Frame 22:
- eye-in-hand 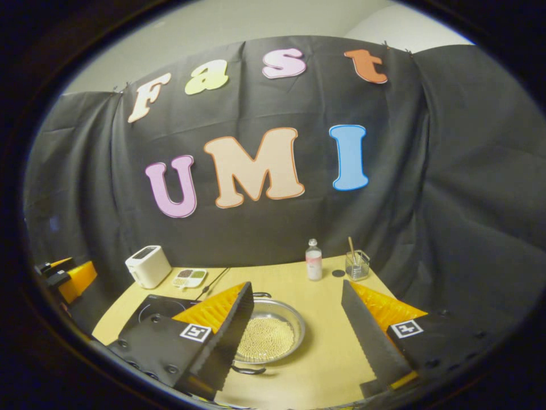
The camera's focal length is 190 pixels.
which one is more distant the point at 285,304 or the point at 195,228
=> point at 195,228
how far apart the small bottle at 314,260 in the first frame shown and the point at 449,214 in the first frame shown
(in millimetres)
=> 620
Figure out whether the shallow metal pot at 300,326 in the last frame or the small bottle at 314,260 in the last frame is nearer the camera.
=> shallow metal pot
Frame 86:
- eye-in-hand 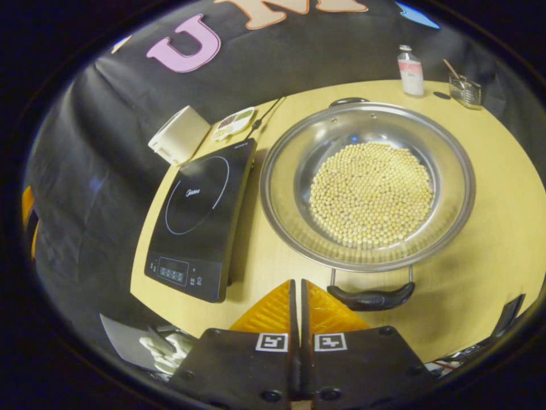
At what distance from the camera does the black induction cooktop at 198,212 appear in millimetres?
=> 312
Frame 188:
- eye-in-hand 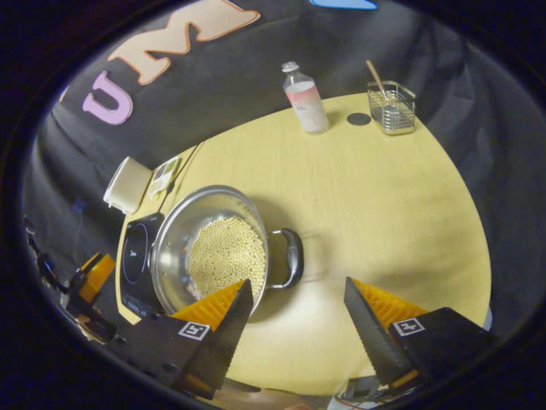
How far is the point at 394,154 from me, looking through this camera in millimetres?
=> 265
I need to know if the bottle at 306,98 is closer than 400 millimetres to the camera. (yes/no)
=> Yes
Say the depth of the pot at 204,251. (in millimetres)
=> 351
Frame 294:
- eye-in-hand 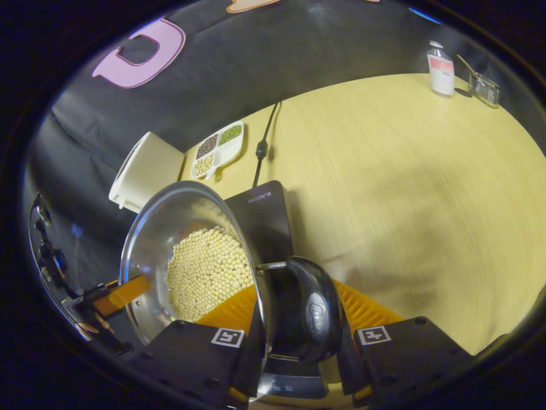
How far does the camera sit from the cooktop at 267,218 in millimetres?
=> 195
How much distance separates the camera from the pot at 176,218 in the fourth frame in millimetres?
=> 234
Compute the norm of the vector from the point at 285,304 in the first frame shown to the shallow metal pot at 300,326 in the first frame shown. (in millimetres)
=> 91
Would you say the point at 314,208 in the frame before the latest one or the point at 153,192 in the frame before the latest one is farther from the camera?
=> point at 153,192 in the frame before the latest one
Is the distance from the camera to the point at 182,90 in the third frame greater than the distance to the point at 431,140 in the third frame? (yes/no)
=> Yes
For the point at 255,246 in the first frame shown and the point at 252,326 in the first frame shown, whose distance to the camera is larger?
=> point at 255,246 in the first frame shown
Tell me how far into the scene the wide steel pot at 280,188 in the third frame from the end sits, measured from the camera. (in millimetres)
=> 248
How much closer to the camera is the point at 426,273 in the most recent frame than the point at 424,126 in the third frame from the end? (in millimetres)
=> 45
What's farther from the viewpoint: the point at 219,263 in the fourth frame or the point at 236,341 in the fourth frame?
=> point at 219,263 in the fourth frame
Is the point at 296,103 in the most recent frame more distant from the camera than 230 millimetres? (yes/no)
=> Yes
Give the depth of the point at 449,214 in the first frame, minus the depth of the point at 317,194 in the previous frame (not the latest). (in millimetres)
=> 188
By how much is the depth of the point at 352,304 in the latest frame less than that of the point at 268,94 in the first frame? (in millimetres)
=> 515
